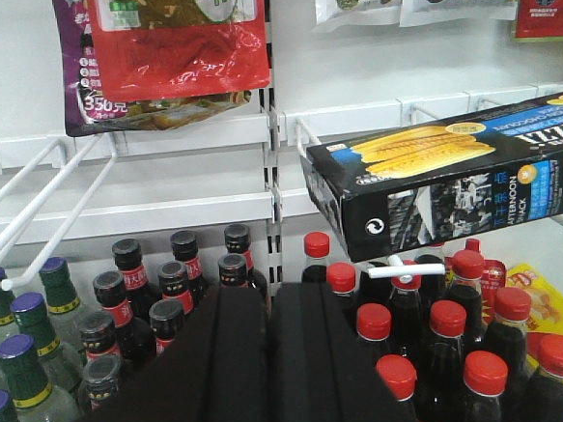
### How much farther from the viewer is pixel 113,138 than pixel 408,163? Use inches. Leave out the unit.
9.8

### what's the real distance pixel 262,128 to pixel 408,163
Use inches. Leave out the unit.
11.8

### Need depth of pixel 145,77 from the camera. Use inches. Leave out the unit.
15.8

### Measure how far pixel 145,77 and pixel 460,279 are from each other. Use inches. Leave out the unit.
15.0

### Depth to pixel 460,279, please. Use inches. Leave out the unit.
20.6

